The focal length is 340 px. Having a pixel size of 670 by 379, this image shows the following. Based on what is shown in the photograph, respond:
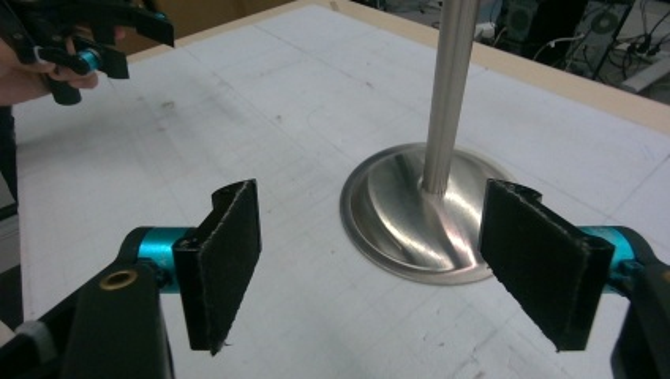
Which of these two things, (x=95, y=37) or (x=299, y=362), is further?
(x=95, y=37)

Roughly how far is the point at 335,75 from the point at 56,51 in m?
0.287

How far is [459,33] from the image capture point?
0.600 feet

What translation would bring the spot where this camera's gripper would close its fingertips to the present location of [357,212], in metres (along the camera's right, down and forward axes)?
(0.010, 0.012, 0.158)

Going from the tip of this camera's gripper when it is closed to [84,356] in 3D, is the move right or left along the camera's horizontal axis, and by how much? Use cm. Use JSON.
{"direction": "left", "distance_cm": 4.2}

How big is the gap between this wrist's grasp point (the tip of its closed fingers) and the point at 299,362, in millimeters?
131

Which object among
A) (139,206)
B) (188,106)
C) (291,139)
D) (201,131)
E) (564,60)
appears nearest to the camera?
(139,206)

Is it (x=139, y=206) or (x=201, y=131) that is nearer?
(x=139, y=206)

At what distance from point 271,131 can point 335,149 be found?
0.079 m

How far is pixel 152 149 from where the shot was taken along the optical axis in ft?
1.209

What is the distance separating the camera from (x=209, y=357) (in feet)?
0.675

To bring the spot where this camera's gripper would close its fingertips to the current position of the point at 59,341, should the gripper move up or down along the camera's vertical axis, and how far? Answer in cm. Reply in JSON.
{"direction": "down", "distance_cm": 2.0}

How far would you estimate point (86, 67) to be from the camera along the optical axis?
0.866 feet

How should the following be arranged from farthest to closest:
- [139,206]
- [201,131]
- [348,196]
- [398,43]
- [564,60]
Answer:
[564,60] > [398,43] > [201,131] > [139,206] > [348,196]

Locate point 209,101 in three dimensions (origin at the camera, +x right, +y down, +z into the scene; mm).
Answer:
(-156, -109, 428)

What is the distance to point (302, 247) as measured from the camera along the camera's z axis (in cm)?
25.7

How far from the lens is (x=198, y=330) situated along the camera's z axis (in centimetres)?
6.9

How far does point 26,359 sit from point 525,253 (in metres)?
0.102

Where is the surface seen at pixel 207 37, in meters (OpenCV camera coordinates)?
(-0.236, -0.283, 0.636)

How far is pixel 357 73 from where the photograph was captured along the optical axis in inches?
17.43

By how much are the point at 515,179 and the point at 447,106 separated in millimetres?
118

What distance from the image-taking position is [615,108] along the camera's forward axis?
1.107ft

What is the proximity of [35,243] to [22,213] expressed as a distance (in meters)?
0.053

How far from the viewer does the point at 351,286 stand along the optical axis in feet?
0.753

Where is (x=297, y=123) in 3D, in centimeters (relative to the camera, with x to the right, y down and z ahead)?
(-4.0, -7.1, 37.4)

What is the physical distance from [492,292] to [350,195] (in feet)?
0.417

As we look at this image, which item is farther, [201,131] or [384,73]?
[384,73]
